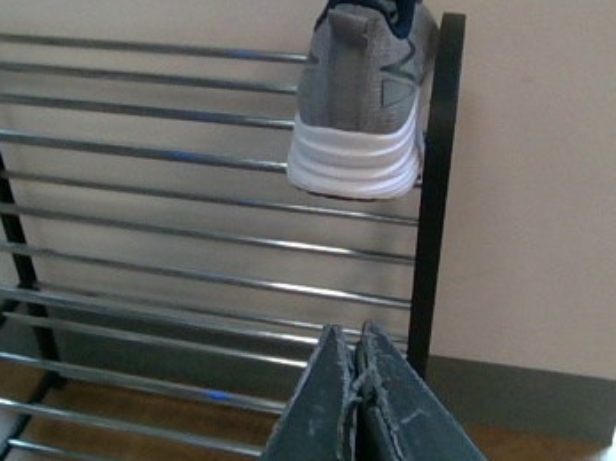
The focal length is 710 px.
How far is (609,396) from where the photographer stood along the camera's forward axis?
33.46 inches

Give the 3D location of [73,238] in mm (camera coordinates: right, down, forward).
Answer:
(-276, 9, 829)

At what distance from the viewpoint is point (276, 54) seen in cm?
60.4

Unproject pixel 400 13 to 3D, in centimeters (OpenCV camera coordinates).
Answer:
(5.5, -13.1, 41.8)

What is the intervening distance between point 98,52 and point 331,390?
633mm

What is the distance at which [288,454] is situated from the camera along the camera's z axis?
74 mm

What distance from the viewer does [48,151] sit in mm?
742

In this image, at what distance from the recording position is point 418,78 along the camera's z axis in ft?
1.399

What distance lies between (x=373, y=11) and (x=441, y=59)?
0.109 metres

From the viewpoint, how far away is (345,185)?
0.410 metres

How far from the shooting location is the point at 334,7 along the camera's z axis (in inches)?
14.41

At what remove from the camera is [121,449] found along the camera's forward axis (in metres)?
0.912

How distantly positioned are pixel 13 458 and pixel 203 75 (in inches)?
22.44

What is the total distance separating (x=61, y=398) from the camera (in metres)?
0.985

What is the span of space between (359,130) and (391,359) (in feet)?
1.031

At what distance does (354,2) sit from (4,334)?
79.0 cm

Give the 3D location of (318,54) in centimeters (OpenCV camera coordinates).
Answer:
(0.6, -9.8, 38.5)
